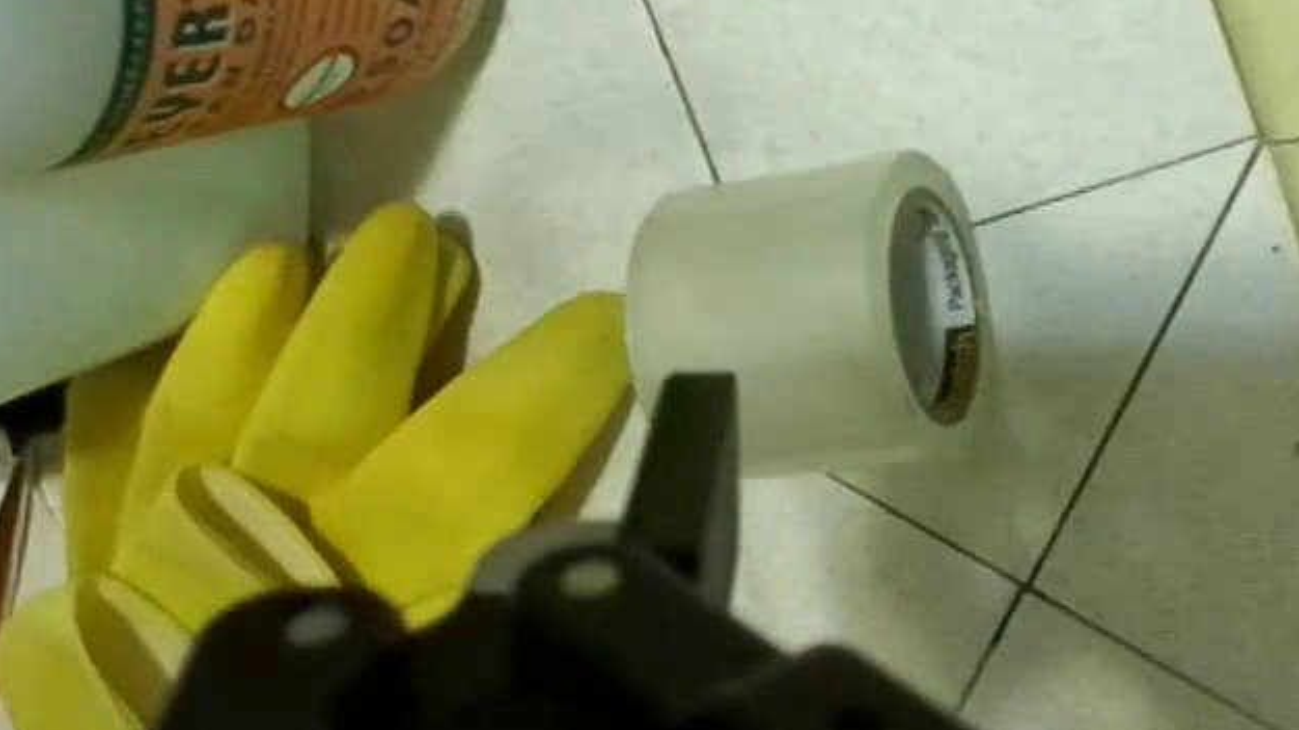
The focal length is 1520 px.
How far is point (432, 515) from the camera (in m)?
0.324
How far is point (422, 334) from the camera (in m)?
0.328
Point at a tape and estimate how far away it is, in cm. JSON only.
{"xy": [802, 270], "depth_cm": 26.0}
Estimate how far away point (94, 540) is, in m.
0.363
